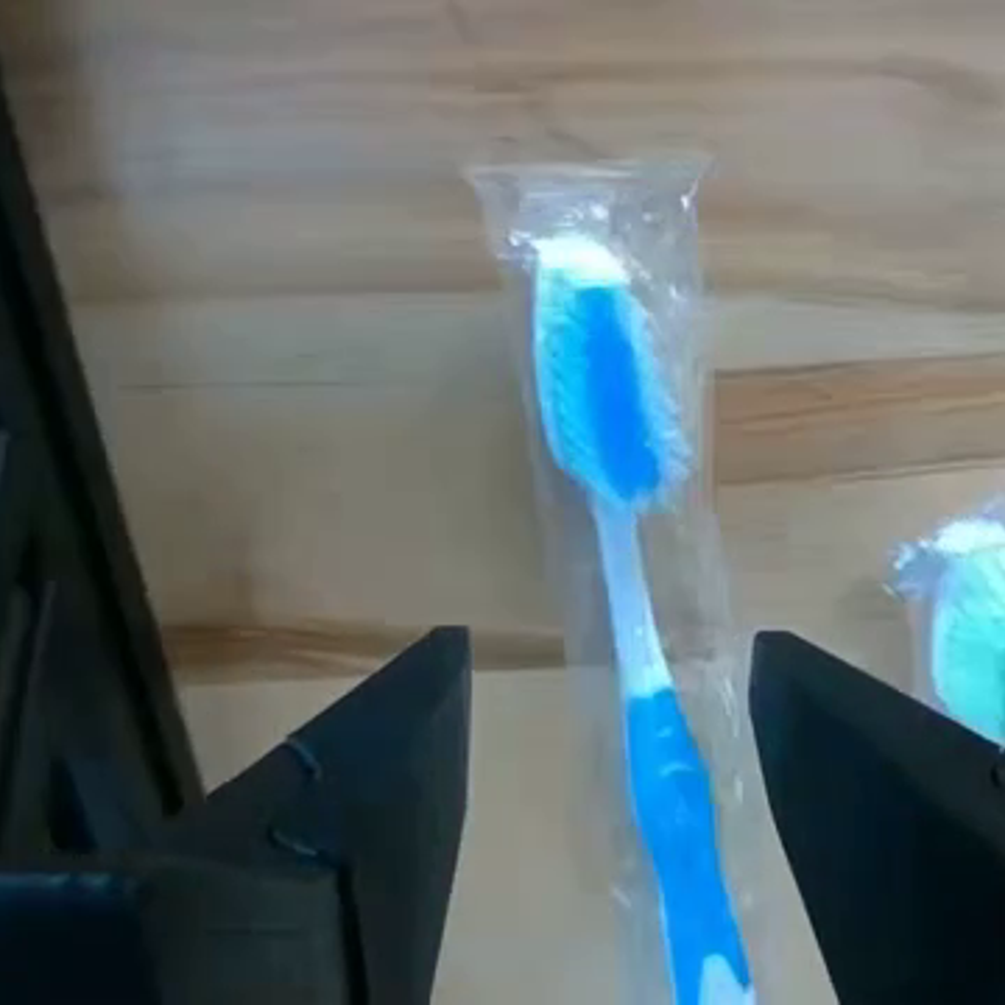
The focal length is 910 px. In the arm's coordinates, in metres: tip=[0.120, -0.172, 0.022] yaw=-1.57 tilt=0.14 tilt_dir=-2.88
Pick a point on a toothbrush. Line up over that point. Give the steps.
Toothbrush: at (609, 417)
Spot straight below the gripper: (590, 569)
Error right in the image ≈ 0.001 m
Error up in the image ≈ 0.025 m
Image right, in the arm's axes = (cos(yaw), sin(yaw)) = (cos(-1.57), sin(-1.57)) = (0.001, -1.000)
Image up, in the arm's axes = (-sin(yaw), cos(yaw)) = (1.000, 0.001)
Move = error right × image right + error up × image up = 0.001 × (0.001, -1.000) + 0.025 × (1.000, 0.001) = (0.025, -0.001) m
New position = tip + move = (0.120, -0.172) + (0.025, -0.001) = (0.145, -0.173) m
Distance to move = √(0.025² + (-0.001)²) = 0.025 m
Lined up already (within 0.02 m)? 0.025 ≥ 0.02, so no
